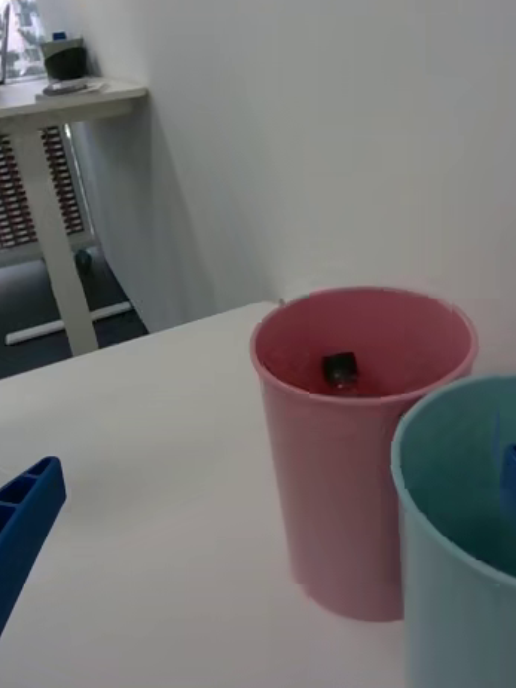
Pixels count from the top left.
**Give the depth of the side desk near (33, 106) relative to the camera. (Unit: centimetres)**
Roughly 135.6 centimetres.

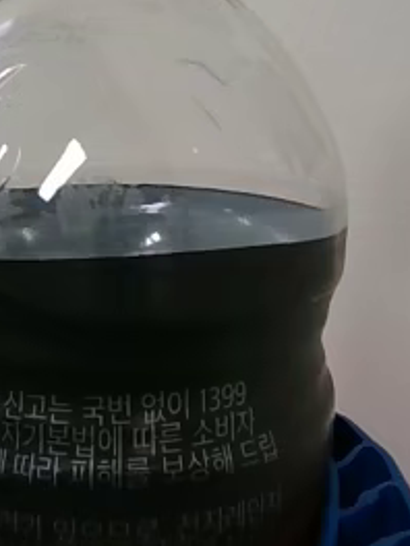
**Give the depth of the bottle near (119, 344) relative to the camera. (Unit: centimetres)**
Roughly 9.7 centimetres.

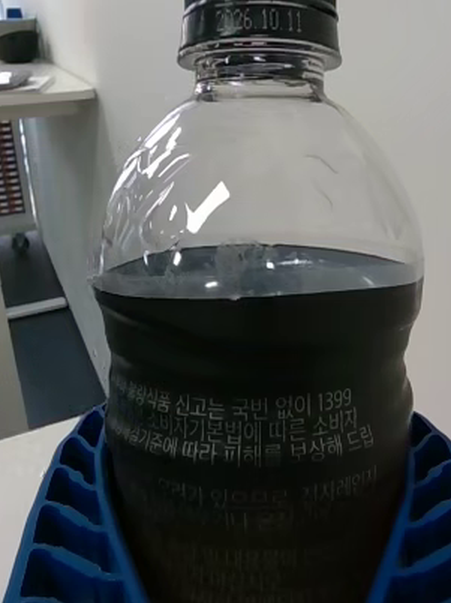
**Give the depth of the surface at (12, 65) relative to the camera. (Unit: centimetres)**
Roughly 179.1 centimetres.

